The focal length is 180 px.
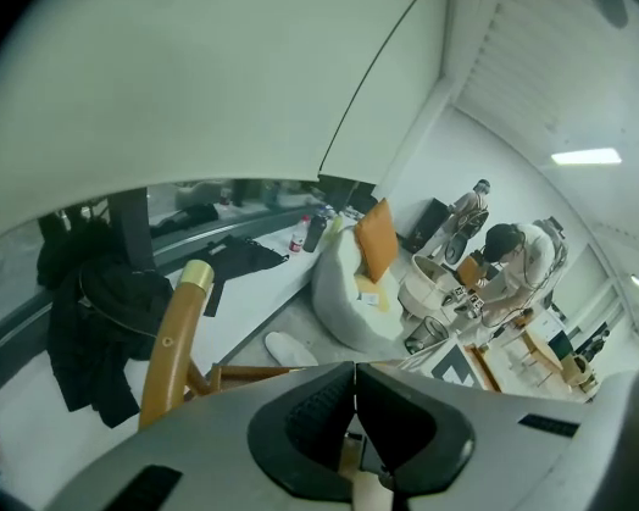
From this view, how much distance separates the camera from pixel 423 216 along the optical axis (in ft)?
9.599

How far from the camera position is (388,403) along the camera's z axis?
0.065 metres

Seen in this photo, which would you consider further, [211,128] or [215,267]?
[215,267]

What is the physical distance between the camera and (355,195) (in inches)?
89.33

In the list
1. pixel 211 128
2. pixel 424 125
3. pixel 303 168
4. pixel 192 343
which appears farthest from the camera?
pixel 424 125

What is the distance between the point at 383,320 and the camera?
95.6cm

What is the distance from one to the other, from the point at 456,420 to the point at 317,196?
196.7 cm

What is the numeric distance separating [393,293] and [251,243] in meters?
1.110

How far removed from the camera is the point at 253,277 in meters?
0.759

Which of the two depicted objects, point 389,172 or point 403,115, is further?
point 389,172

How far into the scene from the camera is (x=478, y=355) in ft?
1.176

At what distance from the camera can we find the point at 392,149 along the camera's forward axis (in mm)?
1886

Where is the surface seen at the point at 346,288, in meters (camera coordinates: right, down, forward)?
(0.133, 0.161, 0.884)

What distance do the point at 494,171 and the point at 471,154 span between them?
0.519m

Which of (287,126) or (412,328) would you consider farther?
(412,328)

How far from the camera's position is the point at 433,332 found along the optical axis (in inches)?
41.80

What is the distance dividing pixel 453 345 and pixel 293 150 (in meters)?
0.810

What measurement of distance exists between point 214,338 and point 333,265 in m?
0.626

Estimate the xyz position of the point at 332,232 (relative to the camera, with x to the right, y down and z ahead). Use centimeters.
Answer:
(8.1, -15.2, 119.7)

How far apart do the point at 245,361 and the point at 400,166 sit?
105.65 inches

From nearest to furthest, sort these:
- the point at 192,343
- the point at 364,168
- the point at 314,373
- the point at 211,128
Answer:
the point at 314,373 → the point at 192,343 → the point at 211,128 → the point at 364,168

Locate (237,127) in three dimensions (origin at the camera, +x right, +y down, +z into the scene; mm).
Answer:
(-236, -356, 457)

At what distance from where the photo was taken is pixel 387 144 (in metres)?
1.647
